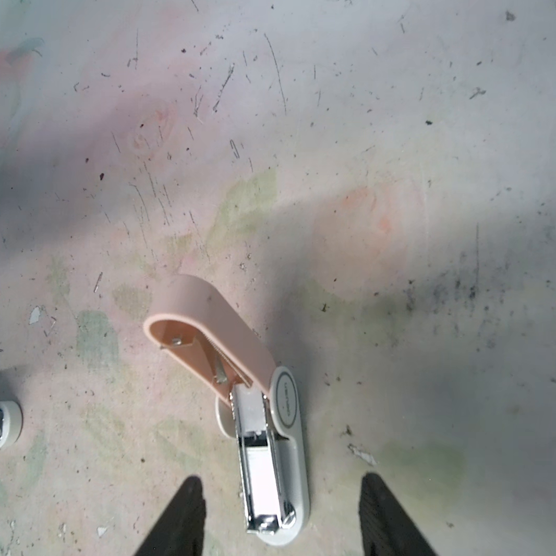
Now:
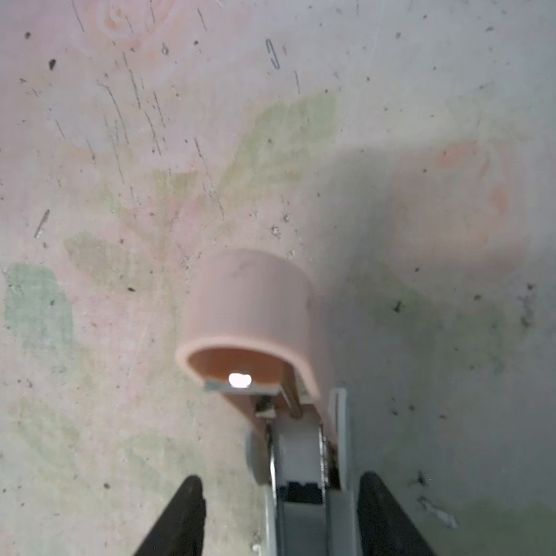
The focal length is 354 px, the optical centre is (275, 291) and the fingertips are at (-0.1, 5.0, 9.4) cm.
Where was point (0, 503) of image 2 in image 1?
[75, 480]
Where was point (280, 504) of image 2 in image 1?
[243, 449]
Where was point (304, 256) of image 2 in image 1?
[261, 281]
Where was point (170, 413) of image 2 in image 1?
[181, 403]
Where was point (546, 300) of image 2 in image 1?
[422, 289]
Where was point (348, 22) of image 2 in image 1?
[280, 121]
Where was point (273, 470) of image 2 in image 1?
[237, 425]
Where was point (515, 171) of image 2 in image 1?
[393, 203]
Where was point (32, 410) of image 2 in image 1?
[94, 411]
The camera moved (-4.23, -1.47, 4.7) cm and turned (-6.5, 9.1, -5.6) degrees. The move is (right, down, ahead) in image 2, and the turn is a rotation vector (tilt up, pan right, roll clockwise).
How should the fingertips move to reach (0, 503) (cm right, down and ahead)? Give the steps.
Same point in image 1: (75, 480)
Lens distortion: small
Without the rotation = (75, 480) rotated by (6.5, -9.1, 5.6) degrees = (-11, 425)
Parallax in y = 425 - 503 = -78 px
Pixels from centre = 425 - 291 = 134 px
Depth = (focal length × move down - pixels from centre × move ahead) / parallax = (354 × (-1.47) - 134 × 4.7) / (-78) = (-520.38 - 629.8) / (-78) = -1150.18 / (-78) = 14.7 cm
Right of the camera ≈ -11.6 cm
Down from the camera ≈ 8.2 cm
Offset = (right, down, depth) - fingertips = (-11.6, 8.2, 14.7) - (-0.1, 5.0, 9.4) = (-11.5, 3.2, 5.3) cm
If I closed now, would that point be between the fingertips? no
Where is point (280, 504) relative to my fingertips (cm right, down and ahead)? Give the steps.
Same point in image 1: (243, 449)
Lens distortion: small
Without the rotation = (243, 449) rotated by (6.5, -9.1, 5.6) degrees = (174, 400)
Parallax in x = 174 - 280 = -106 px
Pixels from centre = 174 - 275 = -101 px
Depth = (focal length × move right - pixels from centre × move ahead) / parallax = (354 × (-4.23) - (-101) × 4.7) / (-106) = (-1497.42 - (-474.7)) / (-106) = -1022.72 / (-106) = 9.6 cm
Right of the camera ≈ 0.1 cm
Down from the camera ≈ 5.4 cm
Offset = (right, down, depth) - fingertips = (0.1, 5.4, 9.6) - (-0.1, 5.0, 9.4) = (0.2, 0.4, 0.2) cm
If I closed now, would that point be between the fingertips? yes
